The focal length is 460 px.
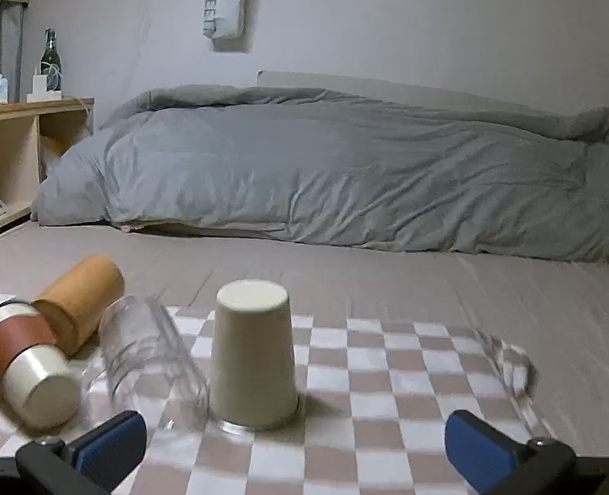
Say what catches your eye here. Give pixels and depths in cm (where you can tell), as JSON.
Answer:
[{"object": "cream cup", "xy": [254, 359], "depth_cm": 33.6}, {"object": "brown sleeve", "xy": [17, 340], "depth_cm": 32.2}, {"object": "clear tumbler", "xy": [150, 359]}, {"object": "bed", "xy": [600, 316], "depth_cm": 74.9}, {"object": "tan wooden cup", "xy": [85, 300], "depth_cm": 43.1}]

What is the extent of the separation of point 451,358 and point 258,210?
692 mm

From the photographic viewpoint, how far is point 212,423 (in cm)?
34.7

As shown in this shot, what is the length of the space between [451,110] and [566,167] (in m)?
0.395

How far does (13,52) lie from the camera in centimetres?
130.9

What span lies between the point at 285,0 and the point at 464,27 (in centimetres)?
56.8

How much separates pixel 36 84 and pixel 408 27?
1.151 m

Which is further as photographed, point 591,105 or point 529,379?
point 591,105

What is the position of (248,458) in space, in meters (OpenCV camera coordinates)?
(-0.041, 0.154, 0.312)

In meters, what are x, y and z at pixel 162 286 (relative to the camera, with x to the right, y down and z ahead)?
(-0.253, 0.067, 0.795)

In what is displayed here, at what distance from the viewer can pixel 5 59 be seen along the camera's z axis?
4.172ft

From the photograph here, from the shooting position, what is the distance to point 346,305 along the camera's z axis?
777 mm

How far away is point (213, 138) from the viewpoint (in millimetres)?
1139

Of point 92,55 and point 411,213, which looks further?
point 92,55

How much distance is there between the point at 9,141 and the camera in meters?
1.092

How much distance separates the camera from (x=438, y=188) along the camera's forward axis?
1128 mm

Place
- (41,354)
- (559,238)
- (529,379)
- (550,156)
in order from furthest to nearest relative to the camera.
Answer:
(550,156) → (559,238) → (529,379) → (41,354)

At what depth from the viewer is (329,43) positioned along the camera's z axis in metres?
1.347
